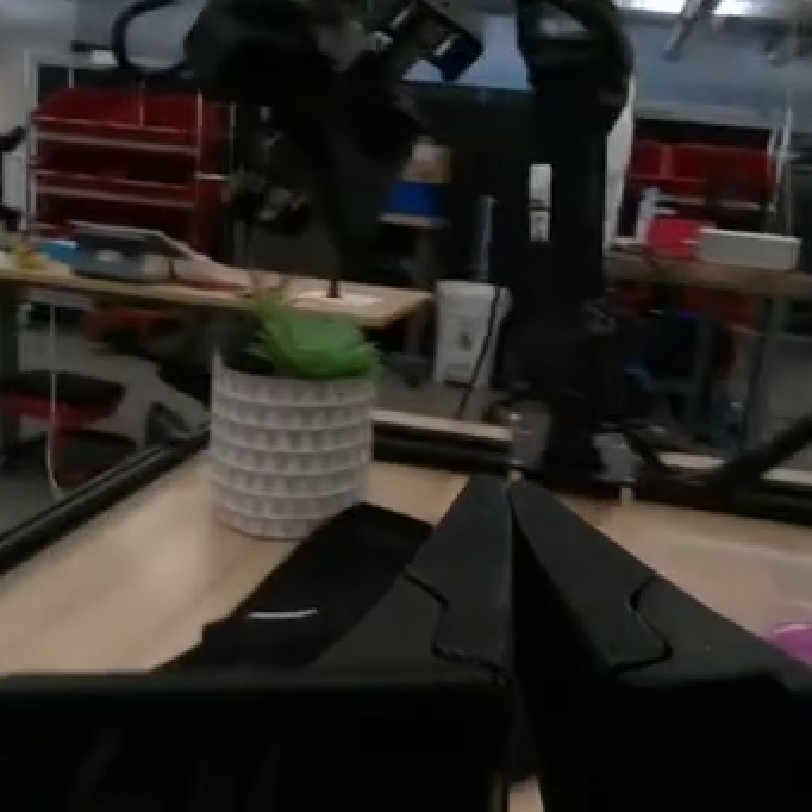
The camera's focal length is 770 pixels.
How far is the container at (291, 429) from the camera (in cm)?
60.2
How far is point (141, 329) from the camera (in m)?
3.83
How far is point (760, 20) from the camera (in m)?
4.70
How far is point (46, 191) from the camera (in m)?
4.96
